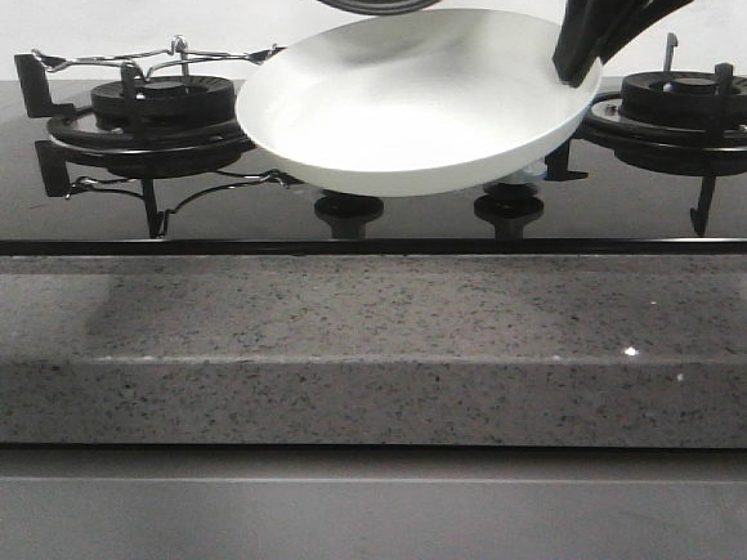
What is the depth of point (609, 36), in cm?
30.5
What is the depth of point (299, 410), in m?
0.24
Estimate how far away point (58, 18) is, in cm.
77.2
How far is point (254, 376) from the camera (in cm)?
23.4
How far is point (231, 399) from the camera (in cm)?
23.9
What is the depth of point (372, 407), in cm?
23.9
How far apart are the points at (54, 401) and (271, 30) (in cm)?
62.2
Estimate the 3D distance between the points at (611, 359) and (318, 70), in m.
0.25
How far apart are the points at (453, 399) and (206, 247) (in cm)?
15.0
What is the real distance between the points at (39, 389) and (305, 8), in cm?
62.4
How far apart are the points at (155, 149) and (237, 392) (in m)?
0.28
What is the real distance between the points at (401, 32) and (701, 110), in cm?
23.3
